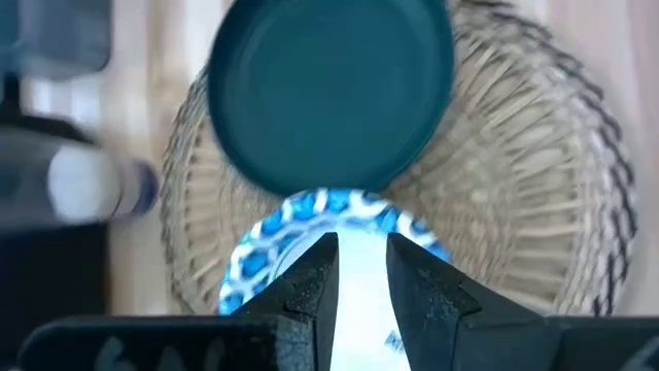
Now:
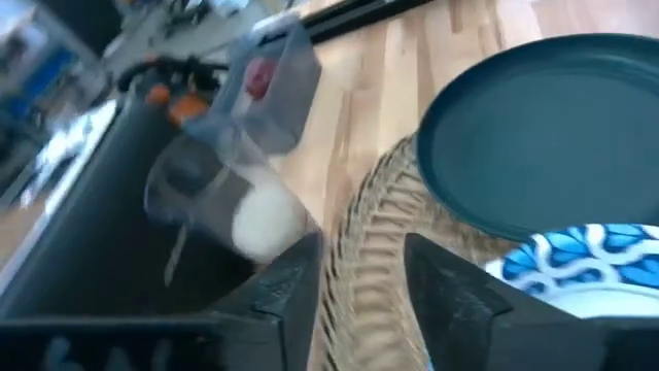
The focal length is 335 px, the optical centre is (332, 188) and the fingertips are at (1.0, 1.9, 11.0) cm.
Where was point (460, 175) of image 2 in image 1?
[253, 122]
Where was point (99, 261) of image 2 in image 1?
out of view
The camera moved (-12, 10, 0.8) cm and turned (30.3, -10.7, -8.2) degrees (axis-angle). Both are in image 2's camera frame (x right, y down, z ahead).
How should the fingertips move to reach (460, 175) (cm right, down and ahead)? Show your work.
In image 1: (253, 122)
Lens distortion: small
Corrected for the turn = (253, 122) rotated by (-30.3, 10.7, 8.2) degrees = (314, 297)
Parallax in x = 314 - 460 = -146 px
Pixels from centre = 314 - 332 = -18 px
Depth = (focal length · move right - pixels from centre · move ahead) / parallax = (335 · (-12) - (-18) · 0.8) / (-146) = (-4020 - (-14.4)) / (-146) = -4005.6 / (-146) = 27.4 cm
Right of the camera = (x - centre x) · depth / focal length = (460 - 332) · 27.4 / 335 = 10.5 cm
Down from the camera = (y - centre y) · depth / focal length = (175 - 188) · 27.4 / 335 = -1.1 cm
From the fingertips = (right, down, depth) - fingertips = (10.5, -1.1, 27.4) - (1.0, 1.9, 11.0) = (9.5, -3.0, 16.4) cm
Between the fingers? no
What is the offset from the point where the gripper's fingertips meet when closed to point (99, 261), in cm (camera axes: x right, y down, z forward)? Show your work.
In image 1: out of view, so can't triangulate
Depth by eye ≈ 20.9 cm
Right of the camera ≈ -14.8 cm
Down from the camera ≈ 4.6 cm
From the fingertips = (right, down, depth) - fingertips = (-14.8, 4.6, 20.9) - (1.0, 1.9, 11.0) = (-15.8, 2.7, 9.9) cm
Between the fingers? no
